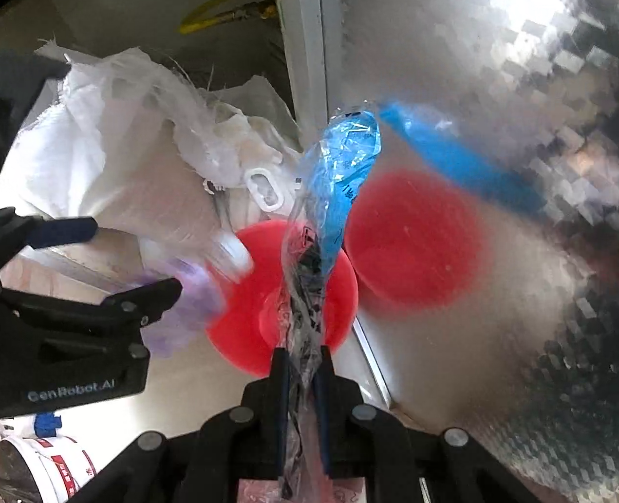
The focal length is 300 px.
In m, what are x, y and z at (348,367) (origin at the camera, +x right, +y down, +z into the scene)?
(0.079, 0.230, 0.556)

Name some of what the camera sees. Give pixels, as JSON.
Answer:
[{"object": "red bin", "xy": [244, 327]}, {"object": "white bucket", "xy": [49, 468]}]

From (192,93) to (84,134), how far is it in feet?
0.446

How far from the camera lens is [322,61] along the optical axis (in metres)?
0.184

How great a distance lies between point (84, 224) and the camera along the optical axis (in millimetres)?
164

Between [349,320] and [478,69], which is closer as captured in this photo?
[478,69]

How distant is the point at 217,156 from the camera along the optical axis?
0.378 meters

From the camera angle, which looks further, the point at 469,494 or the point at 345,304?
the point at 345,304

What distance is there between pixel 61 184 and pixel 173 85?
6.57 inches

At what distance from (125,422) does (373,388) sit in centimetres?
62.6

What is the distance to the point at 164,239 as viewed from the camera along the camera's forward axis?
18.41 inches

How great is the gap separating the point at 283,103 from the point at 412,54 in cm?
29.5

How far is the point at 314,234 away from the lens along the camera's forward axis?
0.146 meters

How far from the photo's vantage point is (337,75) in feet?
0.584

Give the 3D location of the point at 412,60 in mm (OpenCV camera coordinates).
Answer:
(43, -81, 101)

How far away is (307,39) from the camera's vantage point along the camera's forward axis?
0.556ft

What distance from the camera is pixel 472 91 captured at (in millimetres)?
80

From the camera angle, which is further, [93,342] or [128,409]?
[128,409]
